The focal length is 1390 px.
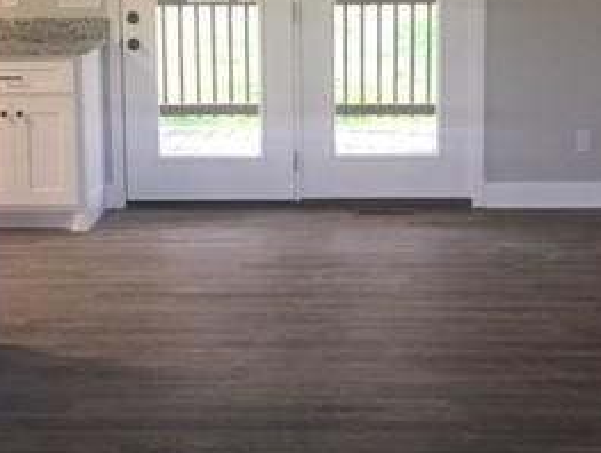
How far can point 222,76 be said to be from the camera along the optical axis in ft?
24.0

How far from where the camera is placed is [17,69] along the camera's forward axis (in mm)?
6661

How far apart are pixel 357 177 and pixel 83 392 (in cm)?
317

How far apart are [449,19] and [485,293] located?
6.67 ft

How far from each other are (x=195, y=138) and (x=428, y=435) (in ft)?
11.8

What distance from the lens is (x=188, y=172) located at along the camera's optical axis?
7.45m

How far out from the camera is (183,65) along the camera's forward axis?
7300mm

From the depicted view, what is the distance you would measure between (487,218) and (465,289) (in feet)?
4.67

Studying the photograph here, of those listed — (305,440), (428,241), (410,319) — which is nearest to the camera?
(305,440)

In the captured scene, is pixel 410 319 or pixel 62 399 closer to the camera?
pixel 62 399

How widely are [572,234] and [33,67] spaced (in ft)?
8.93

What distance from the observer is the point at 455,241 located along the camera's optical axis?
658cm

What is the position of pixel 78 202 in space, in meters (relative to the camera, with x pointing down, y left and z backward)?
(-0.12, 1.09, -6.82)

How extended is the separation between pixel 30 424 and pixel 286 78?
343cm

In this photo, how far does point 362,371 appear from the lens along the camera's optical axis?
4697 millimetres

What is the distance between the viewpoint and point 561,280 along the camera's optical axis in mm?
5868

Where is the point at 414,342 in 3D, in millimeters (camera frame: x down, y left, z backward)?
(415, -412, -5025)

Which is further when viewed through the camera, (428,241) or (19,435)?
(428,241)

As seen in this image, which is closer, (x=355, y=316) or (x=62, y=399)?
(x=62, y=399)

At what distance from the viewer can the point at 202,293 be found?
5.71 metres

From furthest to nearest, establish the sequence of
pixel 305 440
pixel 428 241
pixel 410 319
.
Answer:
1. pixel 428 241
2. pixel 410 319
3. pixel 305 440

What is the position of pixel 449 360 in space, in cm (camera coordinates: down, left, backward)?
(46, -51, -481)

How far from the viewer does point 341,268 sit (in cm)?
608
